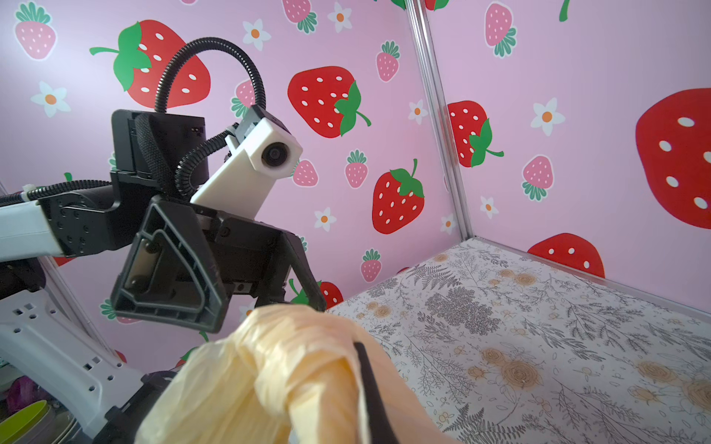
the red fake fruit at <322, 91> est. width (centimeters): 17.5
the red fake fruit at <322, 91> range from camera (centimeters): 64.6
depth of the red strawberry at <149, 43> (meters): 0.535
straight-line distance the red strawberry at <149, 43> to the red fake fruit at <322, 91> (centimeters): 38.0
